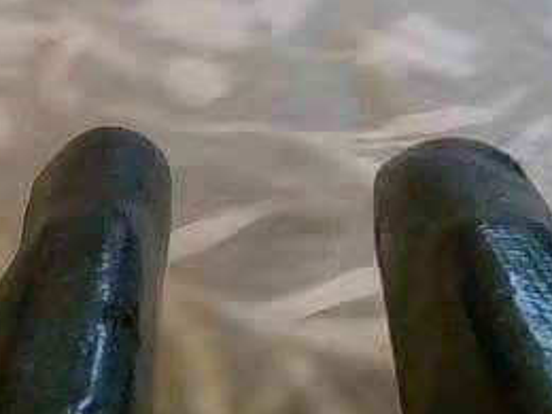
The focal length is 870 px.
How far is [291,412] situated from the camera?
29.1 centimetres

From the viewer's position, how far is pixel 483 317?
0.069 metres

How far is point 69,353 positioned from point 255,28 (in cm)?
33.1

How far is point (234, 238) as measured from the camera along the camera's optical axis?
31.3 centimetres

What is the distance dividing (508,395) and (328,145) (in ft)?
0.917

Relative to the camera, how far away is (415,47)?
1.254 feet

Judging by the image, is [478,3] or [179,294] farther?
[478,3]

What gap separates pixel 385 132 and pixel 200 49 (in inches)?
3.42

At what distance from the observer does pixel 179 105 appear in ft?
1.137

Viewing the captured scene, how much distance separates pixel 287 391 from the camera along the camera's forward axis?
292 millimetres

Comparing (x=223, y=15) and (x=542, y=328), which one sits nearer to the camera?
(x=542, y=328)

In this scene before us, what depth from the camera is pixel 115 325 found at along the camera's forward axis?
0.217 ft

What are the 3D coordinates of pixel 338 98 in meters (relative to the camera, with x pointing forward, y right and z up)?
(0.358, 0.025, 0.045)

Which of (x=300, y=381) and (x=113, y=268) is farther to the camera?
(x=300, y=381)

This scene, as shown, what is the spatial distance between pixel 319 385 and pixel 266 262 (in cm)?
4.6

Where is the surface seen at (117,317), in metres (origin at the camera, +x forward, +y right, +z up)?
(0.067, -0.012, -0.009)

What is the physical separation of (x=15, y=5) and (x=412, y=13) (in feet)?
0.594

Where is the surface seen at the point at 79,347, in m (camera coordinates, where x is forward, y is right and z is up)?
(0.063, -0.014, -0.010)

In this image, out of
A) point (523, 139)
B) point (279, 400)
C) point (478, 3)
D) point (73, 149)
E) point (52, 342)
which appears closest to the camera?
point (52, 342)

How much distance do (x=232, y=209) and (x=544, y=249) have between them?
9.76 inches

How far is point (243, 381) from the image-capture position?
0.960 ft

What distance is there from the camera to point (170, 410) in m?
0.294

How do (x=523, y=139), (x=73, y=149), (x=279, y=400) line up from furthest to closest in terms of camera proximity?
(x=523, y=139) > (x=279, y=400) > (x=73, y=149)
